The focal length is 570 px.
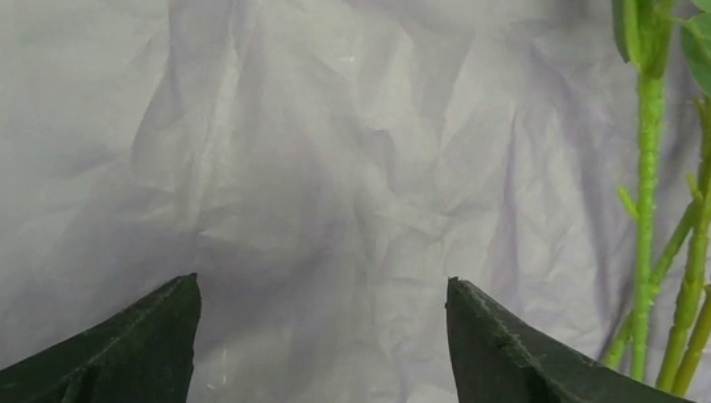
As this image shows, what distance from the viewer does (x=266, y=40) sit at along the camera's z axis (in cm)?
15.7

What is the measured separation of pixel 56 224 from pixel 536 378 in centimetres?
12.5

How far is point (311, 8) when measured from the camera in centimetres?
15.9

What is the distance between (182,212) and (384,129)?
0.064 metres

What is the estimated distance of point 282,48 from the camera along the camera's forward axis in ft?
0.521

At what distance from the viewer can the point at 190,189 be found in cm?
15.9

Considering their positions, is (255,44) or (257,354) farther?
(257,354)

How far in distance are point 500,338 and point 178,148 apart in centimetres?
9.9

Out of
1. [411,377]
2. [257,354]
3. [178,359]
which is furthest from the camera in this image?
[411,377]

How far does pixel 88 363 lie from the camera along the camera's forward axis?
8.8 cm

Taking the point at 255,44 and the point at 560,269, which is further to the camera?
the point at 560,269

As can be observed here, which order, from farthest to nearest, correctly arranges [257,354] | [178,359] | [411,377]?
[411,377], [257,354], [178,359]

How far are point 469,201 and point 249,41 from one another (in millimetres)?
88

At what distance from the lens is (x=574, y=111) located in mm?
198

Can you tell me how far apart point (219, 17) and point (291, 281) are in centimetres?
7.9

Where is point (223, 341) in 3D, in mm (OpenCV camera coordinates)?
(-40, 42, 172)

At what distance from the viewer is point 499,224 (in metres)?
0.198

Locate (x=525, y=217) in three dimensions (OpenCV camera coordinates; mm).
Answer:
(60, 6, 201)

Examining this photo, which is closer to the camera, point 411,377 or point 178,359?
point 178,359

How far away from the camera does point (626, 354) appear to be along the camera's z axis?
0.741 ft

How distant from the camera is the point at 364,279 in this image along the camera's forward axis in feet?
0.605

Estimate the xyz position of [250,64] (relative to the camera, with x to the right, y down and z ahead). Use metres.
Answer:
(-0.029, -0.038, 0.157)

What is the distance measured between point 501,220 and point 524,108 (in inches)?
1.52
